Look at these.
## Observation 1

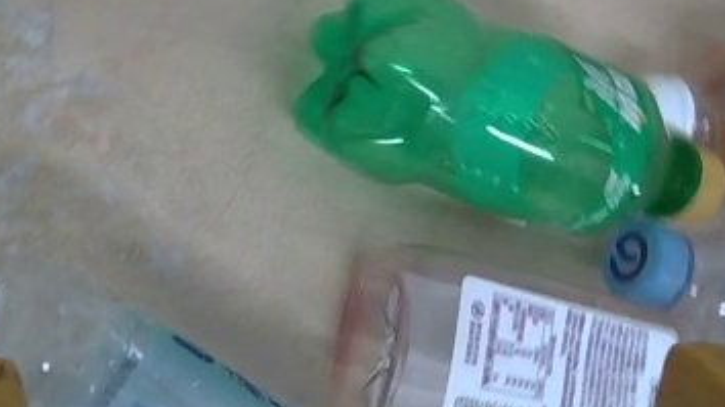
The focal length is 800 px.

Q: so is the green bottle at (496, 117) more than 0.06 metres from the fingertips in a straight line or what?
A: yes
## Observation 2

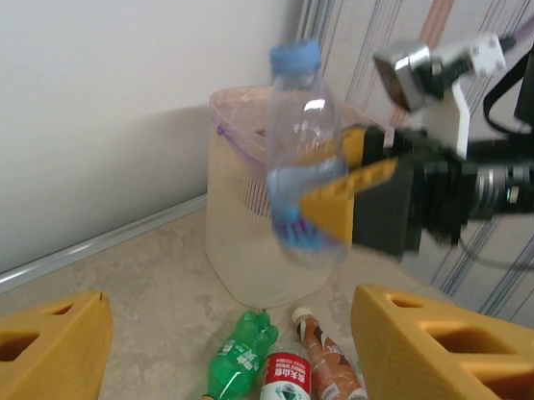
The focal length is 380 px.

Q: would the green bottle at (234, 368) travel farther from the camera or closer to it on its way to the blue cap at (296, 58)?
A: closer
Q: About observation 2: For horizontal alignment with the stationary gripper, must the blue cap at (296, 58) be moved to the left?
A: yes
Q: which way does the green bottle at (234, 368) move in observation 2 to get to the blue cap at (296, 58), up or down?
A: up
